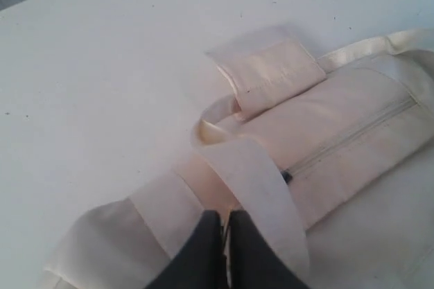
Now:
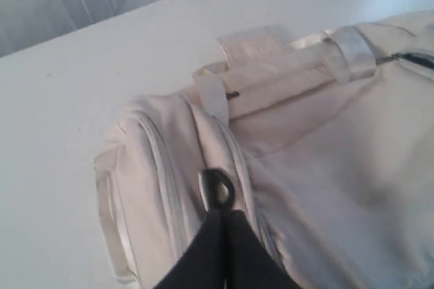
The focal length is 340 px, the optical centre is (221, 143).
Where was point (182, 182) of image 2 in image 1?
out of view
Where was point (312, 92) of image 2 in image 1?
[411, 157]
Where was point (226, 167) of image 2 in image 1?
out of view
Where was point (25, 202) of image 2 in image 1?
out of view
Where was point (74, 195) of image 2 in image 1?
out of view
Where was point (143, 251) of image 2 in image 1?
out of view
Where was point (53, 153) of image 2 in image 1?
out of view
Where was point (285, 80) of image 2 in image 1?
[368, 139]
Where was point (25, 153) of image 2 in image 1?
out of view
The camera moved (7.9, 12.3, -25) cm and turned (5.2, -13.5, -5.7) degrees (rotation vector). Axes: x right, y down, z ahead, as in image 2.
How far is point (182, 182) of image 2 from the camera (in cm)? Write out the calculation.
Match in image 1: out of view, so can't triangulate
Depth by eye ~ 31.0 cm
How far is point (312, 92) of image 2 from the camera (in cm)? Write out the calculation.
Match in image 1: (411, 157)
Lens distortion: small
Without the rotation = (411, 157) rotated by (-5.2, 13.5, 5.7) degrees = (533, 221)
Disparity in x = 533 - 312 = 221 px
Pixels from centre = 533 - 221 = 312 px
Depth = (focal length * move right - pixels from centre * move ahead) / disparity = (340 * 7.9 - 312 * (-25)) / 221 = (2686 - (-7800)) / 221 = 10486 / 221 = 47.4 cm
